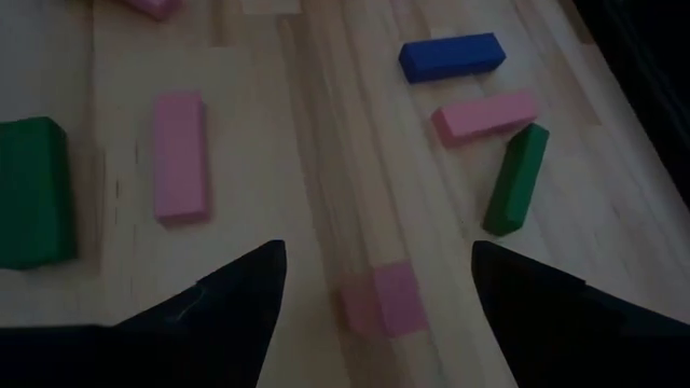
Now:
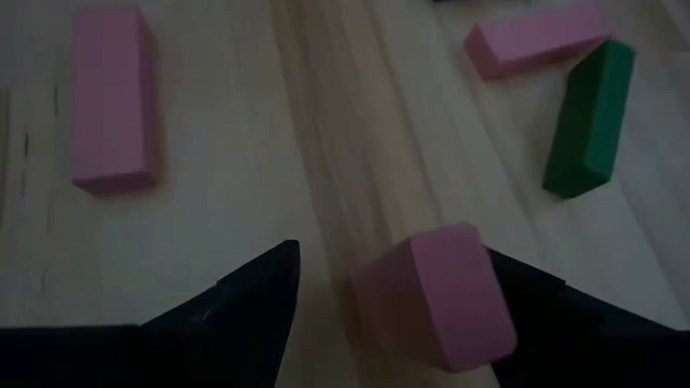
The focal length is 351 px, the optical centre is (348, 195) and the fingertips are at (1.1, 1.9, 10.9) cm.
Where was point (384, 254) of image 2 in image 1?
[366, 274]
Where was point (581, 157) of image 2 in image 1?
[504, 210]
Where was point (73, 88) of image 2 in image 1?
[154, 151]
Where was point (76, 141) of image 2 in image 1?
[156, 189]
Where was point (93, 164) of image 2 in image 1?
[167, 204]
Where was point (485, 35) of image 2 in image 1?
[446, 117]
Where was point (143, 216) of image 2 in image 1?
[198, 241]
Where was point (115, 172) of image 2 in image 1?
[183, 212]
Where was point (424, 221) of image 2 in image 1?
[395, 252]
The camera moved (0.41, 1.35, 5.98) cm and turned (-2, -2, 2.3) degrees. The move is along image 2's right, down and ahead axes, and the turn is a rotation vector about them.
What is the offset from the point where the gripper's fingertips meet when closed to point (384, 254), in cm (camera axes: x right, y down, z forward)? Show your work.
Match in image 1: (366, 274)
Lens distortion: small
With the camera's turn undone = (366, 274) rotated by (2, 2, -2.3) degrees = (381, 260)
Shift in y = 260 - 254 = 6 px, too small to triangulate
Depth by eye ≈ 8.6 cm
Right of the camera = (x - centre x) × depth / focal length = (384 - 348) × 8.6 / 351 = 0.9 cm
Down from the camera = (y - centre y) × depth / focal length = (254 - 195) × 8.6 / 351 = 1.4 cm
Offset = (right, down, depth) - fingertips = (0.9, 1.4, 8.6) - (1.1, 1.9, 10.9) = (-0.2, -0.5, -2.3) cm
If I closed now, would that point be between the fingertips? maybe
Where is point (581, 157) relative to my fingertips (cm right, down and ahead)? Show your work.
Match in image 1: (504, 210)
Lens distortion: small
With the camera's turn undone = (504, 210) rotated by (2, 2, -2.3) degrees = (519, 191)
Shift in x = 519 - 581 = -62 px
Pixels from centre = 519 - 348 = 171 px
Depth = (focal length × move right - pixels from centre × move ahead) / shift = (351 × 0.41 - 171 × 5.98) / (-62) = (143.91 - 1022.58) / (-62) = -878.67 / (-62) = 14.2 cm
Right of the camera = (x - centre x) × depth / focal length = (581 - 348) × 14.2 / 351 = 9.4 cm
Down from the camera = (y - centre y) × depth / focal length = (157 - 195) × 14.2 / 351 = -1.5 cm
Offset = (right, down, depth) - fingertips = (9.4, -1.5, 14.2) - (1.1, 1.9, 10.9) = (8.3, -3.4, 3.3) cm
If I closed now, would that point be between the fingertips? no
